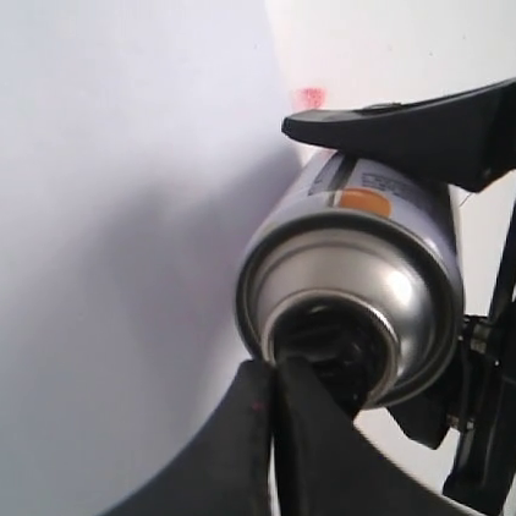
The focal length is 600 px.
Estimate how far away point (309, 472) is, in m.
0.08
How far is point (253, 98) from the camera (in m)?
0.27
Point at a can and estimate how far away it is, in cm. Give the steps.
Location: (349, 284)
Edge pixels: (248, 245), (462, 317)
Size in the image = √((462 - 248)² + (317 - 245)²) = 226 px
Physical size ≈ 5.6 cm
Distance = focal length × physical size / size in the image = 600 × 5.6 / 226 = 14.9 cm
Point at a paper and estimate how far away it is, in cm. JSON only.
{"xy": [88, 158], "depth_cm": 20.6}
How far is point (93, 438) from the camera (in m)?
0.22
